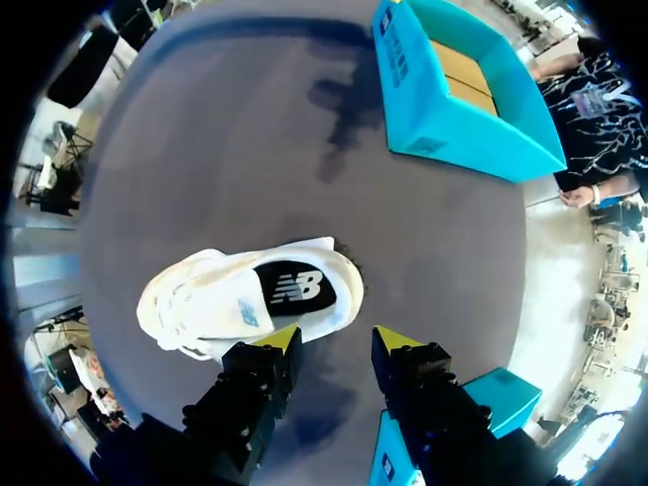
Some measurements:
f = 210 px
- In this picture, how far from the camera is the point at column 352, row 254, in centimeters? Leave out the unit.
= 26.6
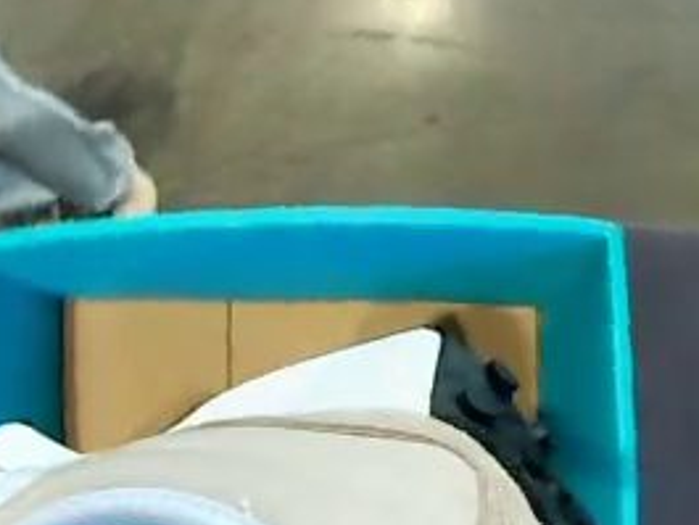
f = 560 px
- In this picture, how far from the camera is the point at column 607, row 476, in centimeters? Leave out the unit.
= 22.4
